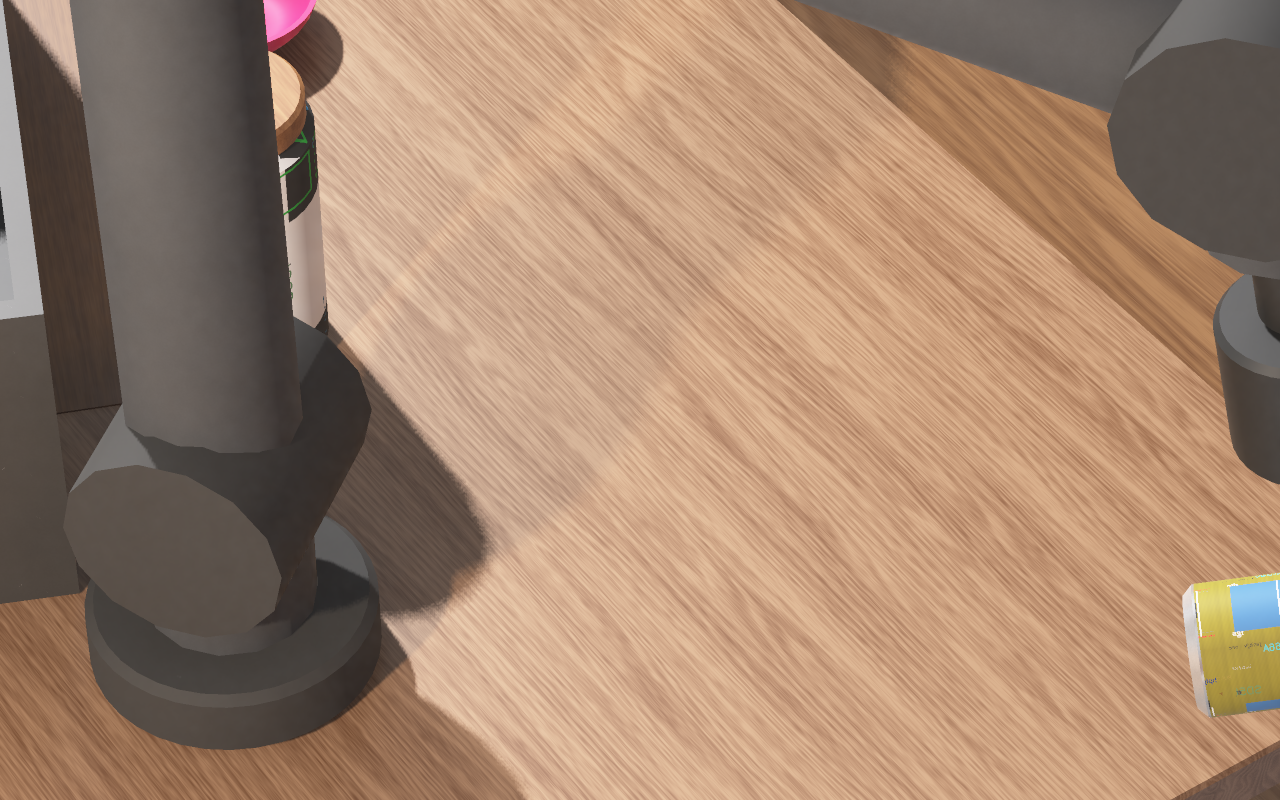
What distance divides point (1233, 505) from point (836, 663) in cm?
20.9

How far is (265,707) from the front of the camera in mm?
1936

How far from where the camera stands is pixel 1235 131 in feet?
5.110

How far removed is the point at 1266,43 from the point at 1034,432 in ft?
1.917

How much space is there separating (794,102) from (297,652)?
469 mm

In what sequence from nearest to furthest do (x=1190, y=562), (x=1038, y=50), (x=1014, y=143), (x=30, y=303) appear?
(x=1038, y=50) < (x=30, y=303) < (x=1190, y=562) < (x=1014, y=143)

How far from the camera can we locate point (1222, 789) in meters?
1.950

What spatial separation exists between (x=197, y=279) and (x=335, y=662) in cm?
22.4

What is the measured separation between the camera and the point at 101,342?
2.142 meters

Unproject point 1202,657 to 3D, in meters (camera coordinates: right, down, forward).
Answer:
(0.219, 0.100, 1.755)

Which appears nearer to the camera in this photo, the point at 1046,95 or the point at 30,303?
the point at 30,303

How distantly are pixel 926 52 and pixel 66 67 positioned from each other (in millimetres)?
438

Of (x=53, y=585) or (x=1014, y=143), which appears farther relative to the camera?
(x=1014, y=143)

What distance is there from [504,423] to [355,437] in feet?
0.586

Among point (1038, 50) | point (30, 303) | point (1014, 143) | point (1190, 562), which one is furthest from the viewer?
point (1014, 143)

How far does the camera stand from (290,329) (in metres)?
1.859

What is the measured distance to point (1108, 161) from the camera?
2.116m

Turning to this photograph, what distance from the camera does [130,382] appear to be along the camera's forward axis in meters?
1.857

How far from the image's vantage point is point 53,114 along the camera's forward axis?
226.4 centimetres

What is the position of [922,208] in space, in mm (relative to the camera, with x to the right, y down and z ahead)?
(138, -94, 2211)

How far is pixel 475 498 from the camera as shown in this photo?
206.7 centimetres

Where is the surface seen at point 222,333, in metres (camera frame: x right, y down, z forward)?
(-0.169, -0.027, 1.822)
